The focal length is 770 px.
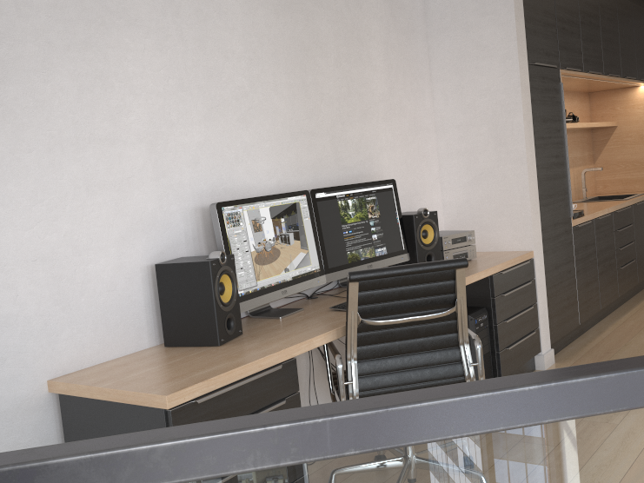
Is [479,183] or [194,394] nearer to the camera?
[194,394]

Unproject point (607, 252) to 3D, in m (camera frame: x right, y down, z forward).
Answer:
(2.23, 0.08, 5.98)

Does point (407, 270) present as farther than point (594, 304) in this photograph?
No

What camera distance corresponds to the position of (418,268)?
9.32 ft

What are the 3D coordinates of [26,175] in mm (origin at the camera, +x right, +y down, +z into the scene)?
(-1000, -223, 2625)

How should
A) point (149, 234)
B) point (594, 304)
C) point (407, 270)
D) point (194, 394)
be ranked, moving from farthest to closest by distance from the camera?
point (594, 304) > point (149, 234) > point (407, 270) > point (194, 394)

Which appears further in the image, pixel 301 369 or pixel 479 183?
pixel 479 183

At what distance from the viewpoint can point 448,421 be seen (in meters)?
0.89

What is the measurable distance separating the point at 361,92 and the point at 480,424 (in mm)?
3571

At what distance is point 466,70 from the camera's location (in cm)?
482

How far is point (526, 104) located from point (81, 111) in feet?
9.41

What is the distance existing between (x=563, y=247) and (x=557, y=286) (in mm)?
293

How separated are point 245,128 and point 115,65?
0.75 meters

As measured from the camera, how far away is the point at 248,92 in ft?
11.6

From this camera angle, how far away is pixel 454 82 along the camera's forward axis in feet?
16.0

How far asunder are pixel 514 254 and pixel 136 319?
250cm

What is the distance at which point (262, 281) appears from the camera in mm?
3312

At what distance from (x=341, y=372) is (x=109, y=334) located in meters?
0.88

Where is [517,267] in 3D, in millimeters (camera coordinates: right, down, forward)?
(1141, 149, 4480)

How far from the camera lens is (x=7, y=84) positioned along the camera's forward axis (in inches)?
101

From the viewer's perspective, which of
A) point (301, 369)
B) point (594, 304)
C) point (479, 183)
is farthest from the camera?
point (594, 304)

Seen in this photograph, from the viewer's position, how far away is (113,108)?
2921 mm

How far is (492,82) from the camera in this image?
4729mm
